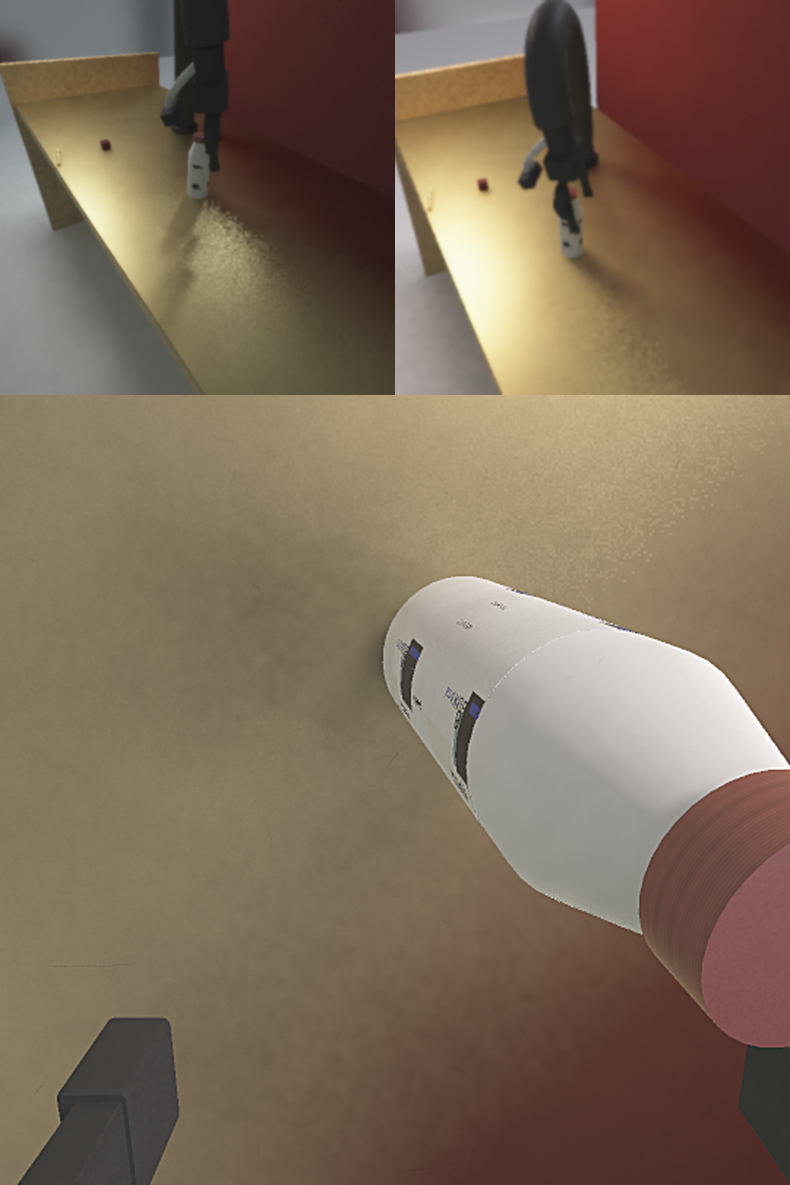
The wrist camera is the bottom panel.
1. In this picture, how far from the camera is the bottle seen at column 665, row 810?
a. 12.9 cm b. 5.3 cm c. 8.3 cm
c
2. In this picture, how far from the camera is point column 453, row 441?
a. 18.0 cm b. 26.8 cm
a
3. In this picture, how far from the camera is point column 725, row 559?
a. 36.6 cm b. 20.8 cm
b
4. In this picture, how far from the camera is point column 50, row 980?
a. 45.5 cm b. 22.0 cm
b
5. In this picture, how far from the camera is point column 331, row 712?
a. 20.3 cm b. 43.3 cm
a
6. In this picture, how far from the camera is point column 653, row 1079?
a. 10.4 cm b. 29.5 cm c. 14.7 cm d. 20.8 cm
b
